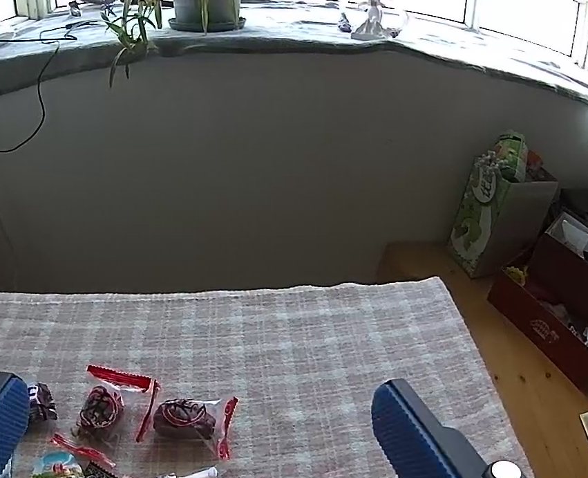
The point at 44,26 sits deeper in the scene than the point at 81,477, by 612 millimetres.
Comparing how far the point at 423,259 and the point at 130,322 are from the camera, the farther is the point at 423,259.
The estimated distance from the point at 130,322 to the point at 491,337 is 680 millimetres.
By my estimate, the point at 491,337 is 767 millimetres from the camera.
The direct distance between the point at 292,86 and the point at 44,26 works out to 699 millimetres.
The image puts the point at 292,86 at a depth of 716 millimetres.
